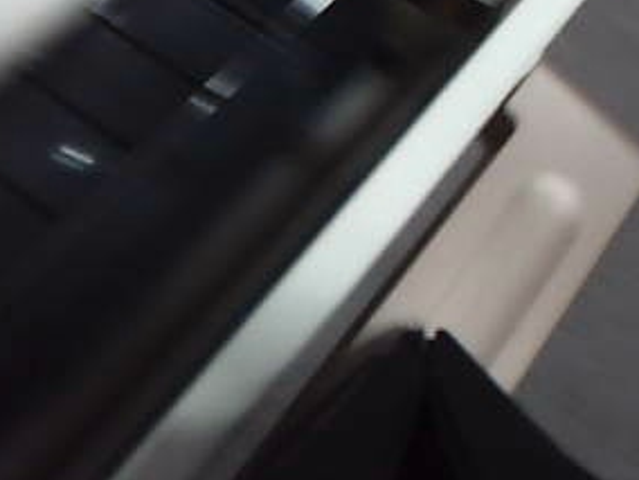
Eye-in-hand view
Estimate the camera's range to pixel (309, 325).
14.0 cm
how far between pixel (624, 59) and pixel (397, 456)
30.6 cm
What's the z-distance of pixel (622, 341) from the camera?
32.6 cm
